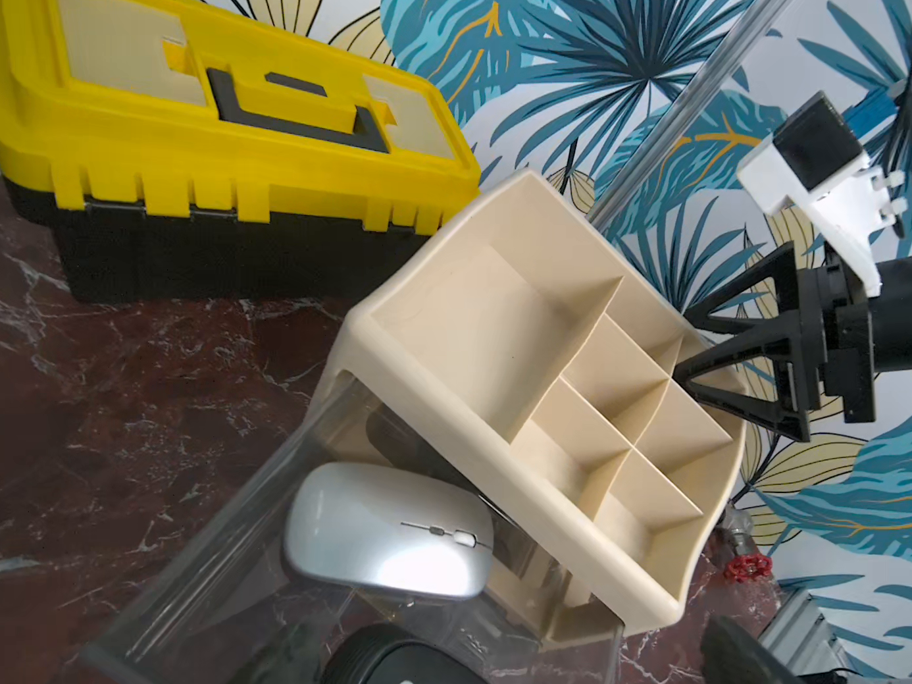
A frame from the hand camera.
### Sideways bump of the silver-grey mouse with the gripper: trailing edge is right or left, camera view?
right

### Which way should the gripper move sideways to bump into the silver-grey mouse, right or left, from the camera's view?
left

